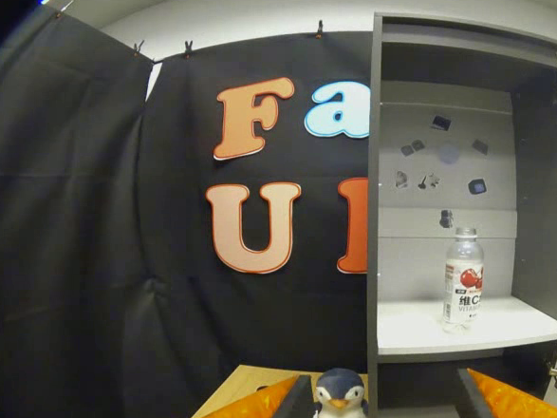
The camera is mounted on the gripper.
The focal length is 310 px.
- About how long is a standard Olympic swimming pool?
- A standard Olympic swimming pool is 50 metres long.
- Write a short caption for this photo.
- Gripper view of a shelf and black curtain
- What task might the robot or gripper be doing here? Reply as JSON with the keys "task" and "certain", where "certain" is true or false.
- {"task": "picking up or placing an item at the shelving unit", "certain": false}
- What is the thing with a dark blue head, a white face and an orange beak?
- A toy penguin
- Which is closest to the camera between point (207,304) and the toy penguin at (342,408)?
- the toy penguin at (342,408)
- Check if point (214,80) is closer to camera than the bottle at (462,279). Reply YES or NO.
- NO
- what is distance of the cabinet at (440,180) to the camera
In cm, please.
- 64.8 centimeters
